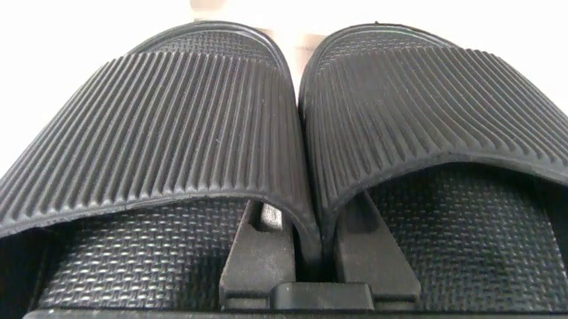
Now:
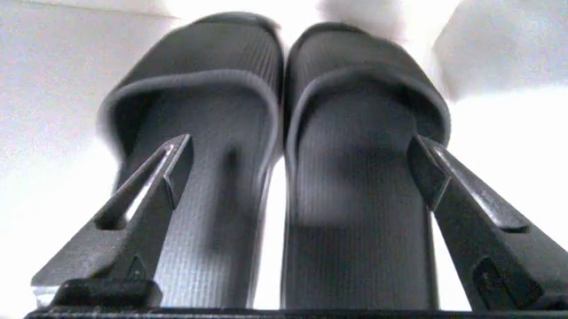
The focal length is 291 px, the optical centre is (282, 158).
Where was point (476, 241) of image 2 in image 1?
on the gripper
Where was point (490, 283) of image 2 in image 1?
on the gripper
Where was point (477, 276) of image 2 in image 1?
on the gripper
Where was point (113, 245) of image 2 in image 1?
on the gripper
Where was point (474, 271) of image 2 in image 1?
on the gripper
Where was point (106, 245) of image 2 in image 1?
on the gripper
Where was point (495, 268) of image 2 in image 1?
on the gripper
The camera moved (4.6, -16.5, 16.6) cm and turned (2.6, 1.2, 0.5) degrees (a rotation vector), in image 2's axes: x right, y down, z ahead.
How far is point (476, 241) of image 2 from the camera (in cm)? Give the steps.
In image 1: it moves with the camera, so can't triangulate
Estimated depth ≈ 8.3 cm
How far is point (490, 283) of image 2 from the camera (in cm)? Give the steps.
In image 1: it moves with the camera, so can't triangulate
Estimated depth ≈ 7.7 cm
